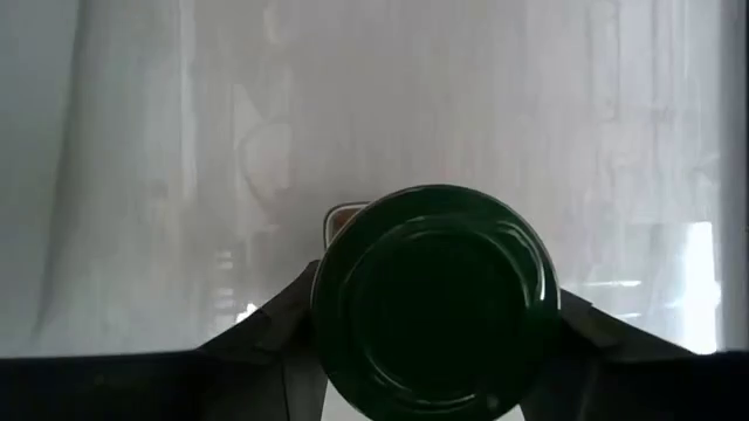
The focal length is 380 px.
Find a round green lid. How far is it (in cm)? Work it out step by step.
Position in the image: (435, 292)
Edge pixels: (311, 302), (558, 302)
Span in pixels = 558 - 311 = 247 px
Actual span ≈ 4.7 cm
Distance from the camera = focal length × actual span / span in pixels = 380 × 4.7 / 247 = 7.2 cm
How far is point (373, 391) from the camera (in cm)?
7.2
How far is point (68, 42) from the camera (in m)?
0.15
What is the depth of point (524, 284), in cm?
7.1
